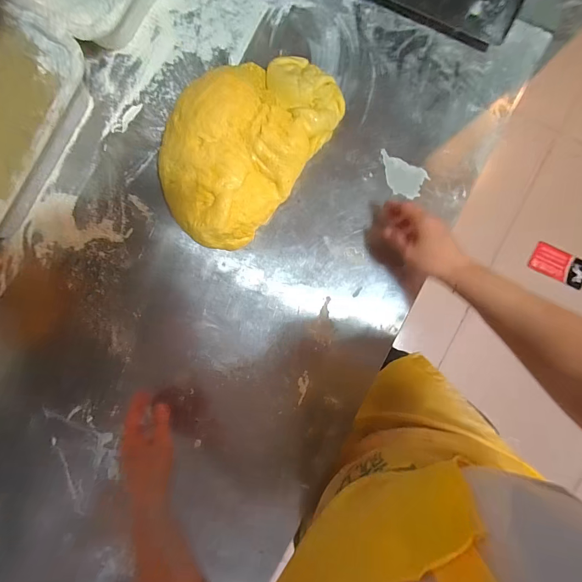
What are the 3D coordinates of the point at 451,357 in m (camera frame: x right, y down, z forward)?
(0.576, 0.237, 1.212)

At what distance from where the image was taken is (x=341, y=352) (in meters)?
0.52

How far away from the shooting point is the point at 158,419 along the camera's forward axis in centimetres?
44.3

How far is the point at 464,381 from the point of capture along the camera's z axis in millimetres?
1211

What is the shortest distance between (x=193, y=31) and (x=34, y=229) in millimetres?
396

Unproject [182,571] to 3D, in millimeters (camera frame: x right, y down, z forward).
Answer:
(-117, 303, 366)

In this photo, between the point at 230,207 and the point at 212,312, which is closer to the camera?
the point at 230,207

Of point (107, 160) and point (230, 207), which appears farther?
point (107, 160)

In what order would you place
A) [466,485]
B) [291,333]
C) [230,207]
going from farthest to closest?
[291,333]
[230,207]
[466,485]

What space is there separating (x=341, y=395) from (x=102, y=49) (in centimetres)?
65.1

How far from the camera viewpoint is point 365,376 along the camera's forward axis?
0.51m

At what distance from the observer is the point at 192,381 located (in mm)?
520

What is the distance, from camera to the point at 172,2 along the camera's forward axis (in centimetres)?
52.9

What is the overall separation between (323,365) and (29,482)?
501 mm

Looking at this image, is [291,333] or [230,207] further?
[291,333]

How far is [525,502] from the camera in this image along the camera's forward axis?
7.55 inches

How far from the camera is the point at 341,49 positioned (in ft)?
1.72

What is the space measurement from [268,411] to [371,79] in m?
0.53

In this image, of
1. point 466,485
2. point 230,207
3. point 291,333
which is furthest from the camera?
point 291,333

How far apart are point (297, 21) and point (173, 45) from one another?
0.650ft

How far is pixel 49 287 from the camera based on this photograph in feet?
1.74

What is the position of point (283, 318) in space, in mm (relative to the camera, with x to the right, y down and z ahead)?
(-12, 42, 518)

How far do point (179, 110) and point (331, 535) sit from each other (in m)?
0.51
